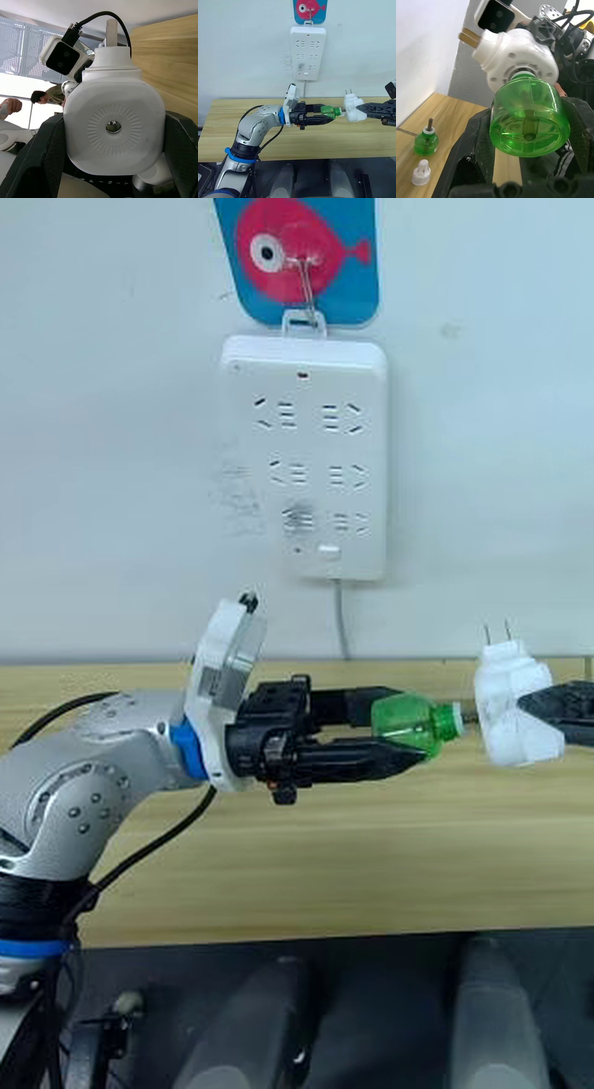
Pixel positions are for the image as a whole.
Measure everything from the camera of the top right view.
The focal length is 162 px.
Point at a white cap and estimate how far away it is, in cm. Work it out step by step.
Location: (421, 172)
Opposite edges: (418, 185), (425, 159)
Apparent size = √((425 − 418)² + (185 − 159)²) = 27 px
Physical size ≈ 4.8 cm
Depth = focal length × physical size ÷ apparent size = 162 × 4.8 ÷ 27 = 28.8 cm
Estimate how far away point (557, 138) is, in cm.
8.8
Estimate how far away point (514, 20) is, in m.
0.20
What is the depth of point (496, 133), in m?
0.09
